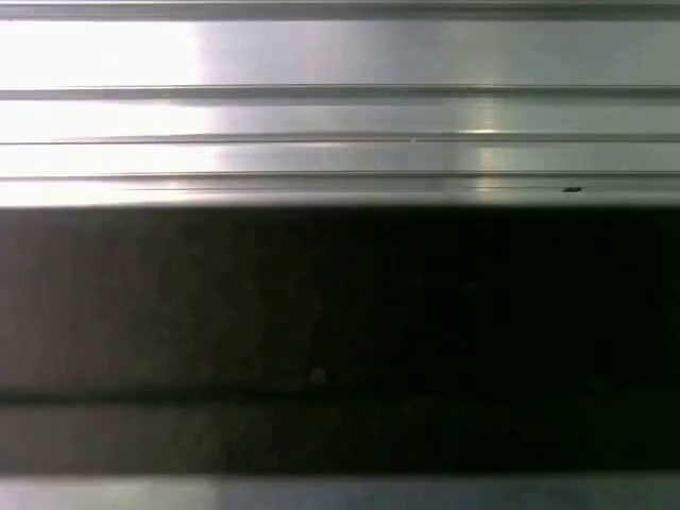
| viewer distance to the spot at (183, 77) | 19.4 cm. |
| direct distance the spot at (610, 171)–the spot at (100, 30) | 24.8 cm. |
| 3D dist the spot at (183, 77) to the spot at (548, 135) | 17.4 cm. |
| distance between the spot at (638, 135) and the spot at (23, 109) | 29.2 cm. |
| distance camera to the spot at (528, 170) | 19.9 cm. |
| estimated depth of the spot at (100, 30) | 19.3 cm. |
| the spot at (610, 171) distance from lens | 19.9 cm. |
